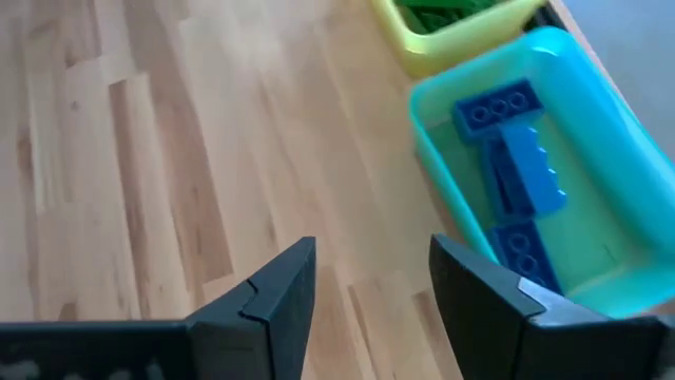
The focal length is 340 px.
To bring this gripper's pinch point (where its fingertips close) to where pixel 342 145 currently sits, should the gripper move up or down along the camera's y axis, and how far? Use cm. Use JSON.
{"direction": "up", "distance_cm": 6.1}

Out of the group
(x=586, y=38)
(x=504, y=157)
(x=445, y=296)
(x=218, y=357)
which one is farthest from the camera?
(x=586, y=38)

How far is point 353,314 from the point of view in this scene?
0.275 m

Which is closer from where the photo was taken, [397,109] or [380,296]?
[380,296]

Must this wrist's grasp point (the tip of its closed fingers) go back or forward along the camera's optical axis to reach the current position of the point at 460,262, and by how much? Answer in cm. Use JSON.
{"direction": "back", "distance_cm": 2.6}

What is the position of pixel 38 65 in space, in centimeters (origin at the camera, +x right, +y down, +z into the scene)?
(-34.0, -13.9, 37.6)

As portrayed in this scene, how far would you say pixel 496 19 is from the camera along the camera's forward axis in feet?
0.861

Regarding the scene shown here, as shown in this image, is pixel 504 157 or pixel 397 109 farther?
pixel 397 109

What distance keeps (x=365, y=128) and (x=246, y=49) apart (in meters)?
0.155

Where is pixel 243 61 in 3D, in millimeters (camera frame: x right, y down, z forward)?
(-104, -132, 349)

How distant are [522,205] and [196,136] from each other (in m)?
0.292

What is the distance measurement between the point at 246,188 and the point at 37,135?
9.43 inches

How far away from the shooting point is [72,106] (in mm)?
357

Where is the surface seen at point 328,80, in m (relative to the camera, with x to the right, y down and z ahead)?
(-0.016, -0.108, 0.333)

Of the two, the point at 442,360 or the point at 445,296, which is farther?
the point at 442,360

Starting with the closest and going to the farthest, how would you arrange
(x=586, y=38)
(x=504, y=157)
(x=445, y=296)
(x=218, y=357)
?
1. (x=218, y=357)
2. (x=445, y=296)
3. (x=504, y=157)
4. (x=586, y=38)

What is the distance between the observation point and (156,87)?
352mm

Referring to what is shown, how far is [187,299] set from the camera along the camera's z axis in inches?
11.48

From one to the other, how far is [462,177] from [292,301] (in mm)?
248

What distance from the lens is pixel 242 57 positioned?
1.150 ft

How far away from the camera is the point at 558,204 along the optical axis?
0.735 feet

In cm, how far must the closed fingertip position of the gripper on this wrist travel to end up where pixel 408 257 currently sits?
18.2

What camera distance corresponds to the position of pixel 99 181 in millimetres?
330

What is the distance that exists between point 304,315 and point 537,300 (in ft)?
0.171

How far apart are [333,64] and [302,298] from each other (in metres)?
0.295

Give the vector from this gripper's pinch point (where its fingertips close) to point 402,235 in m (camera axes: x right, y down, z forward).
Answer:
(0.038, 0.019, 0.178)

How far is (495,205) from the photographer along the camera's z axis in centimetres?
27.4
